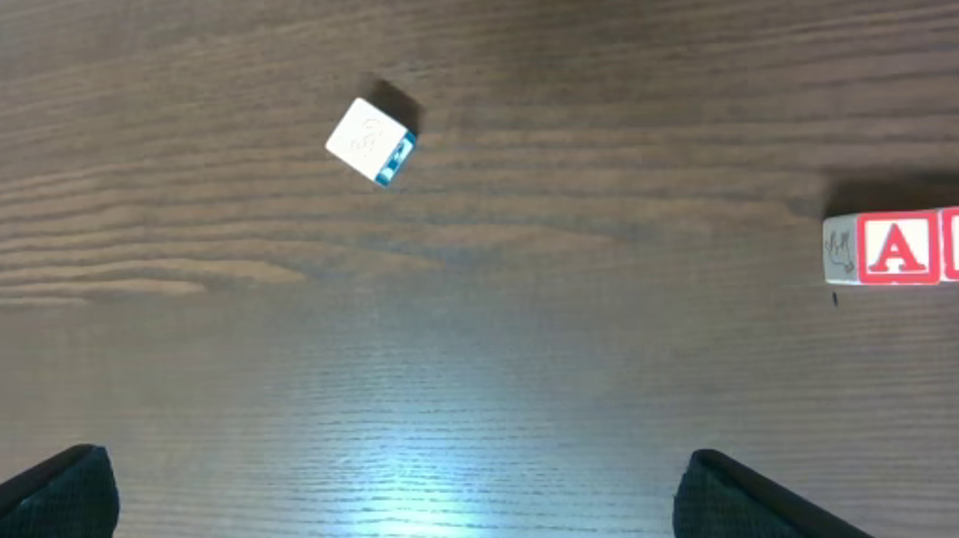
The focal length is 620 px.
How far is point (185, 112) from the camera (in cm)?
35.1
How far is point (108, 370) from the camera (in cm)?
36.1
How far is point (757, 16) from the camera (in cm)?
28.9
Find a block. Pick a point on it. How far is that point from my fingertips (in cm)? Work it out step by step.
Where the fingertips would meet: pixel (383, 481), depth ≈ 9.5 cm
Block: pixel (370, 142), depth ≈ 29.6 cm
Forward = object depth − fingertip depth = 29.6 − 9.5 = 20.1 cm
Right of the fingertips ≈ -0.8 cm
Down from the fingertips ≈ -9.3 cm
Distance = √(forward² + right² + down²) = √(20.1² + (-0.8)² + (-9.3)²) = 22.2 cm
